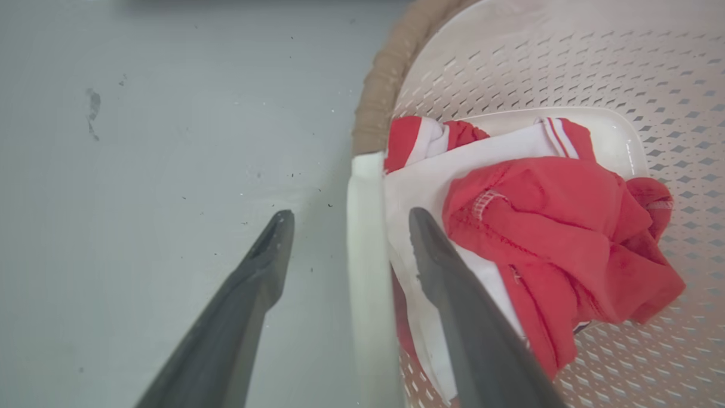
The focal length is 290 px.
When the spot at pixel (x=304, y=305) and the spot at pixel (x=524, y=205) are compared by camera distance, the farther is the spot at pixel (x=304, y=305).
When the spot at pixel (x=430, y=167) and the spot at pixel (x=319, y=14) are compared by camera distance, the farther is the spot at pixel (x=319, y=14).
The scene depth at the spot at pixel (x=442, y=178) is 18.5cm.
Taking depth into account, the spot at pixel (x=430, y=167) and the spot at pixel (x=524, y=205) are 5.9cm apart.
From the lens, the spot at pixel (x=433, y=183) is about 18.4cm away.
The scene depth at the spot at pixel (x=519, y=187) is 17.0cm.
The distance from the spot at pixel (x=442, y=178) to the spot at pixel (x=304, y=305) is 12.9cm.
